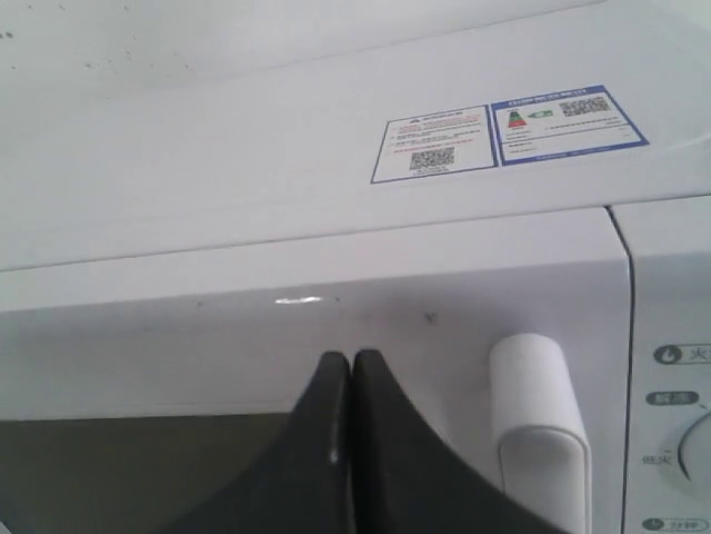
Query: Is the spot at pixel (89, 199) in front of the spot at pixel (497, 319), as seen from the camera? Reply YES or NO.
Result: NO
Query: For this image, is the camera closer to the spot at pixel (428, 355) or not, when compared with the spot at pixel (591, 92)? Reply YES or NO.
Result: YES
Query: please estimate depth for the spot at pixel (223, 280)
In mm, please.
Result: Roughly 171 mm
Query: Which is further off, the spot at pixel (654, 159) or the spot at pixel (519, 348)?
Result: The spot at pixel (654, 159)
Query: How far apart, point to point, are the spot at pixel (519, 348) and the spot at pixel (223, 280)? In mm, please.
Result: Roughly 90 mm
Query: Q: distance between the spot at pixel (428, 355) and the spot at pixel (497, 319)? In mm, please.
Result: Roughly 23 mm
